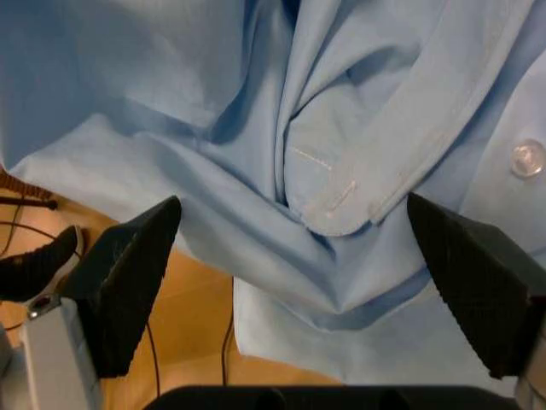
<question>For this image, determine the depth of the point at <430, 72>. Measure in m.</question>
<answer>0.125</answer>
<question>What's the camera's distance to the point at <341, 182>, in m?</question>
<answer>0.139</answer>
<question>What's the depth to the point at <334, 348>, in m?</question>
<answer>0.153</answer>
<question>Does the point at <330, 25> sit beyond the 0.2 m mark from the camera? (Y/N)</question>
<answer>N</answer>
<question>How far from the camera would you say the point at <174, 101> is, in m?</question>
<answer>0.156</answer>
<question>How far is the point at <330, 25> located from the point at <430, 72>, in m?</question>
<answer>0.050</answer>
<question>Please report the distance between the lens and the point at <251, 119>. Measure in m.</question>
<answer>0.159</answer>
<question>Tell me the distance from the viewpoint to the point at <325, 125>. Measure in m.</question>
<answer>0.146</answer>
